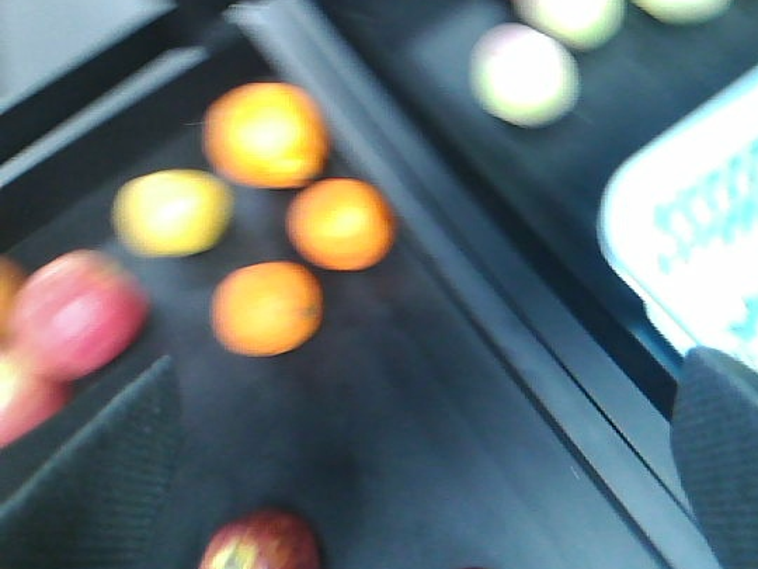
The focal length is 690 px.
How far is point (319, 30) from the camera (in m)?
0.663
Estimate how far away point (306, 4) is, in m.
0.687
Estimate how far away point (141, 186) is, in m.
0.606
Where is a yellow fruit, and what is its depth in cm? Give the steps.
Position in the image: (173, 214)
Opposite edges: (172, 170), (172, 256)
Apparent size = 256 - 170 = 86 px
Physical size: about 7.5 cm
Distance from the camera = focal length * physical size / apparent size = 690 * 7.5 / 86 = 60.2 cm
